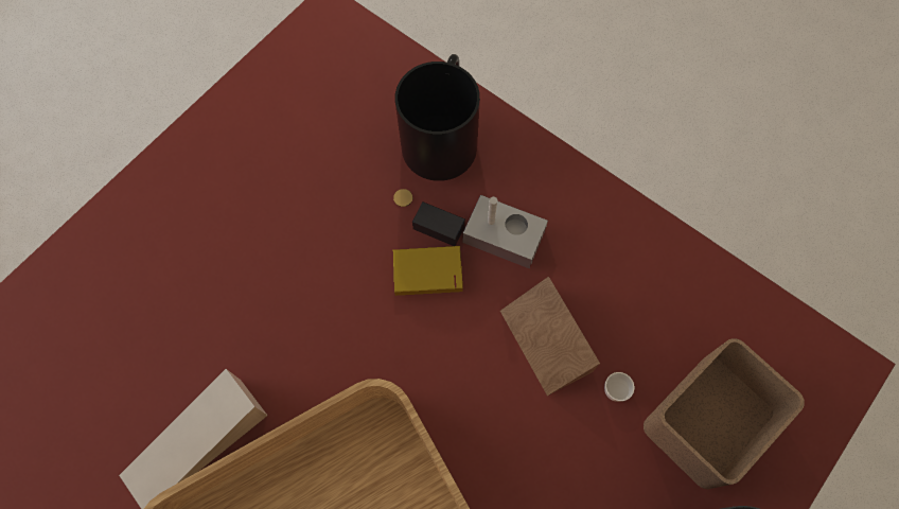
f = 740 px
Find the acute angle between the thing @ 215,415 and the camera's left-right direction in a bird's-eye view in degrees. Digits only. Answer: 41
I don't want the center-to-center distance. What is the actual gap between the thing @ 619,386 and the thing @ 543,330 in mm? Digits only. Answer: 15
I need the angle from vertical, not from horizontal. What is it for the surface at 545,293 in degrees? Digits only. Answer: 53
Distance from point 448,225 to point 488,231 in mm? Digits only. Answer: 45
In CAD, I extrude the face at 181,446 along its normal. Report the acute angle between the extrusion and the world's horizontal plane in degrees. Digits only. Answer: 70
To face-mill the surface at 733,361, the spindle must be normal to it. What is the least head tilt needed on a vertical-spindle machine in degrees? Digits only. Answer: 90
